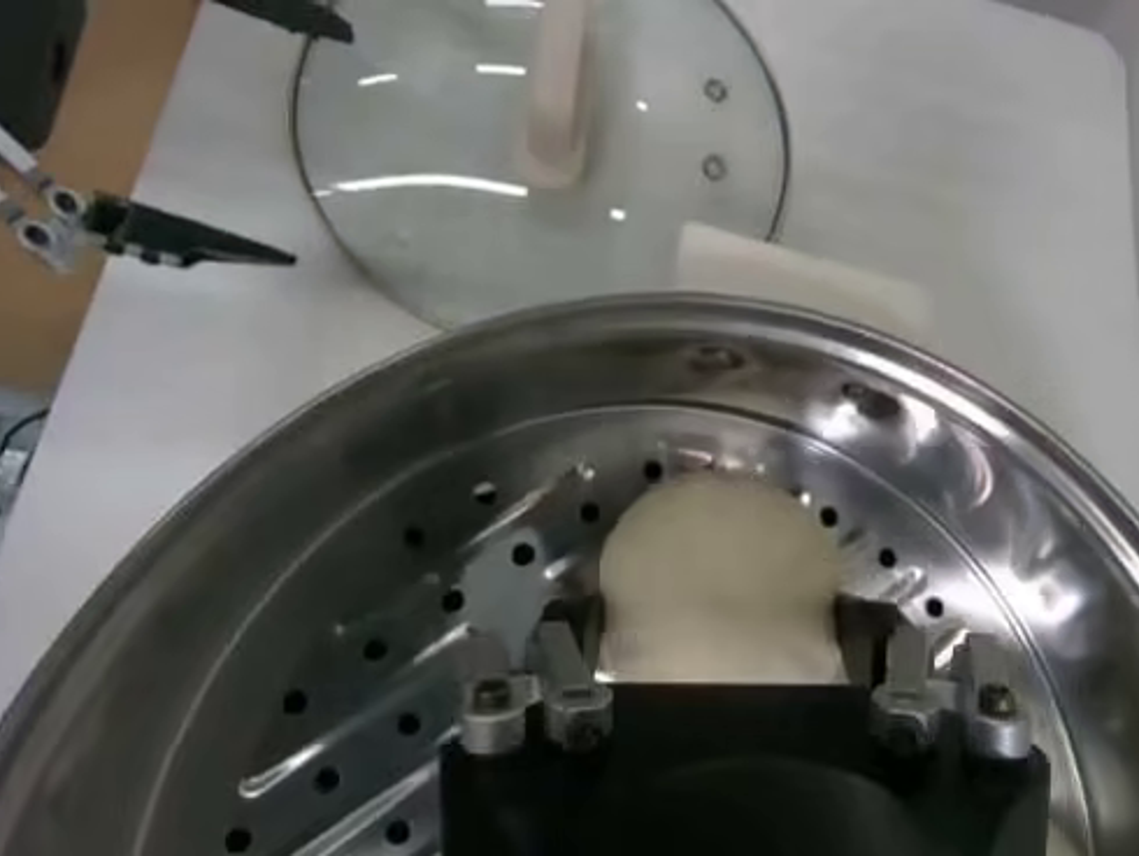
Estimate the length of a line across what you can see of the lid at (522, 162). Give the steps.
Actual size ≈ 27.6 cm
Endpoints: (301, 162), (786, 162)
Apparent size = 786 - 301 = 485 px
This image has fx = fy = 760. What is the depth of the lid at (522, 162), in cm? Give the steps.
Distance from the camera = focal length * actual size / apparent size = 760 * 27.6 / 485 = 43.2 cm
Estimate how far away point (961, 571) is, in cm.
25.4
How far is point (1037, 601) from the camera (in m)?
0.24
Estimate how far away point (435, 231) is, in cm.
41.2
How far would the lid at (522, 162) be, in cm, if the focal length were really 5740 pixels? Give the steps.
Distance from the camera = focal length * actual size / apparent size = 5740 * 27.6 / 485 = 326.6 cm
